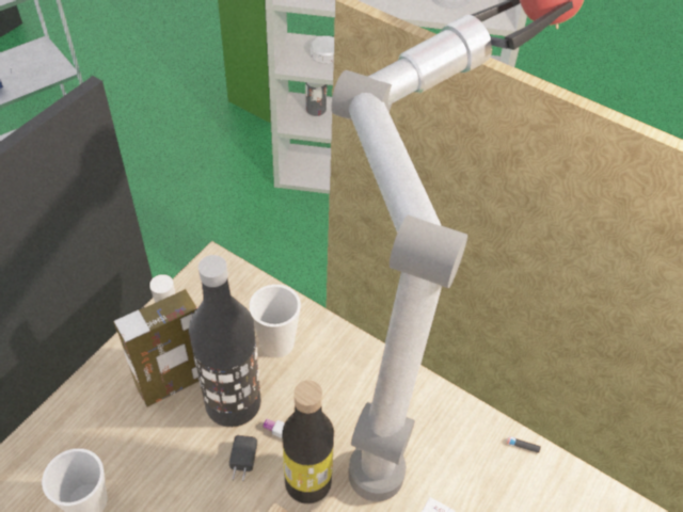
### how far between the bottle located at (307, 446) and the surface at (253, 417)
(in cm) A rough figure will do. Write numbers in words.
twenty centimetres

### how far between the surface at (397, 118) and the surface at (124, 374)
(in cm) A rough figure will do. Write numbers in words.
sixty centimetres

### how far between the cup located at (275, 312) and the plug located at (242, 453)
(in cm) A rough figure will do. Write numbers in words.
twenty-one centimetres

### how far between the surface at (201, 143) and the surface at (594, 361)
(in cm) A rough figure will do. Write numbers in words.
one hundred sixty-two centimetres

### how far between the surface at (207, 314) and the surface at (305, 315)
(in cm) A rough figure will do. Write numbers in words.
thirty centimetres

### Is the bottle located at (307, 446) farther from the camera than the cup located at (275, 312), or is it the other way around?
the cup

